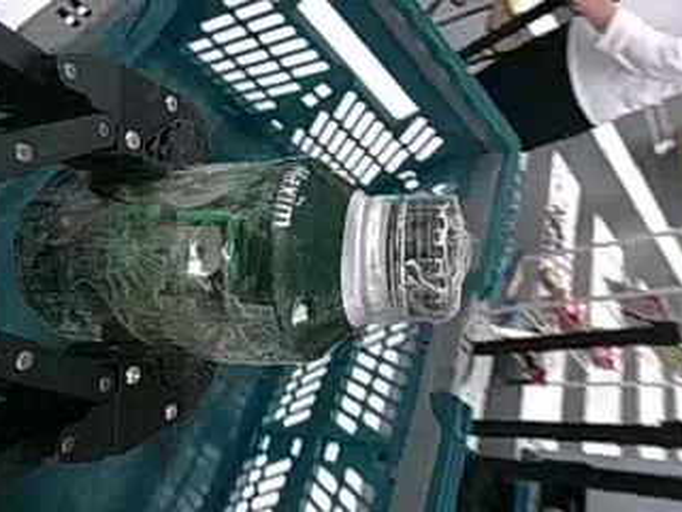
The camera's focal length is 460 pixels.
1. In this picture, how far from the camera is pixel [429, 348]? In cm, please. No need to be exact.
34 cm.
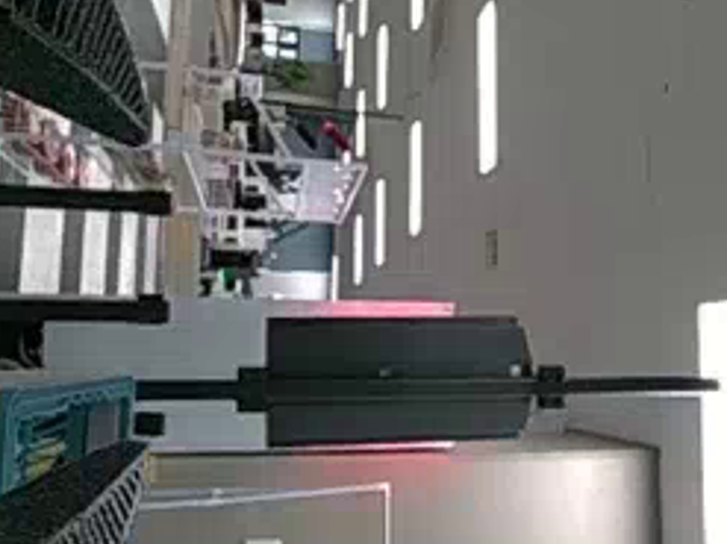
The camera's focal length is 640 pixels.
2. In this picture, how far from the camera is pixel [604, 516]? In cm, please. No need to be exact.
242 cm.
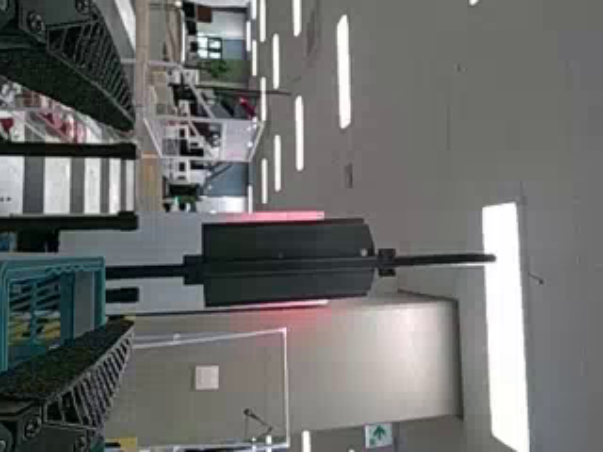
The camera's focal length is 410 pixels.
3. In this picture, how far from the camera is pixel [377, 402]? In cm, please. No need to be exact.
244 cm.
